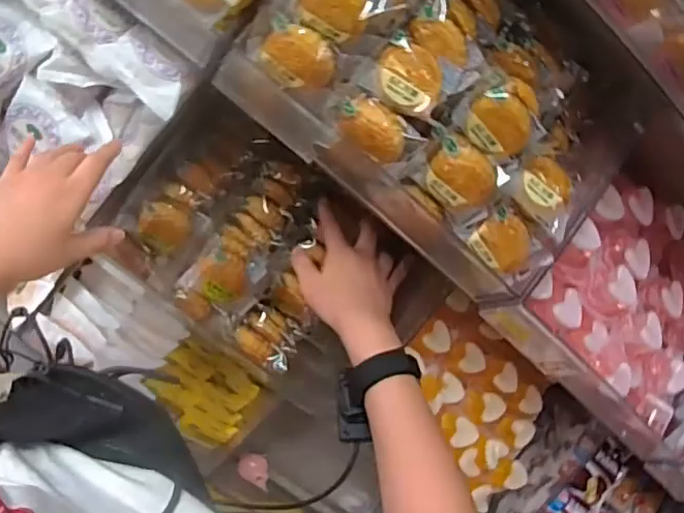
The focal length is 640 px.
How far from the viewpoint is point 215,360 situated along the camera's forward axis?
840mm

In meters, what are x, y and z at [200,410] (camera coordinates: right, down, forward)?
(-0.174, 0.199, 0.784)

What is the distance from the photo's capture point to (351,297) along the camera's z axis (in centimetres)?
57.6

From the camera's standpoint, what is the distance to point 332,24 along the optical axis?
421 millimetres

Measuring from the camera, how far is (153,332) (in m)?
0.803

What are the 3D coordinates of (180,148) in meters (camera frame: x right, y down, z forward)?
(-0.156, -0.105, 0.600)

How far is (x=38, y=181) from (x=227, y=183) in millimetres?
251

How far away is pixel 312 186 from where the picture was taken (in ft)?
2.209

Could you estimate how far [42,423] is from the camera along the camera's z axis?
0.439 meters

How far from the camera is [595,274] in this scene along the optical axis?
0.593 metres

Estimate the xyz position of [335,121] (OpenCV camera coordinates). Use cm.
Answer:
(-0.3, -9.8, 46.0)

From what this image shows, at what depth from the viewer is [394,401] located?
49.7cm

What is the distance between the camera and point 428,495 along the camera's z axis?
0.441m
